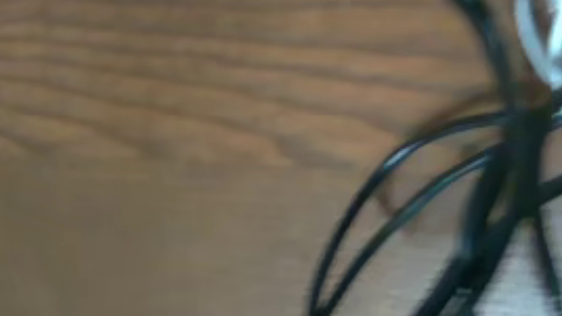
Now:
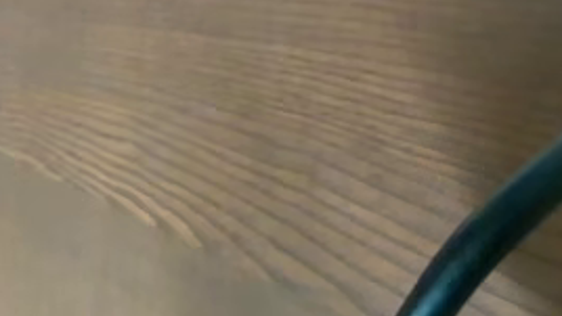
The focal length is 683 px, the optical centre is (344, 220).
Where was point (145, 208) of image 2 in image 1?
out of view
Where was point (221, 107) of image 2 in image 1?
out of view
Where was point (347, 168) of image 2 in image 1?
out of view
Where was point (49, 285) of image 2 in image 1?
out of view
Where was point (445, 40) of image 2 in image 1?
out of view
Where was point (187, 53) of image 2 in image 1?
out of view
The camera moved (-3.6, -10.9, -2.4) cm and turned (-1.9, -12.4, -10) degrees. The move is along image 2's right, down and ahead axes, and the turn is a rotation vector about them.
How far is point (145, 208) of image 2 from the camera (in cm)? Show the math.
In image 1: out of view, so can't triangulate
Estimated depth: about 51.9 cm
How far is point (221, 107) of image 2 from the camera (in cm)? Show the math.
In image 1: out of view, so can't triangulate
Estimated depth: about 44.8 cm
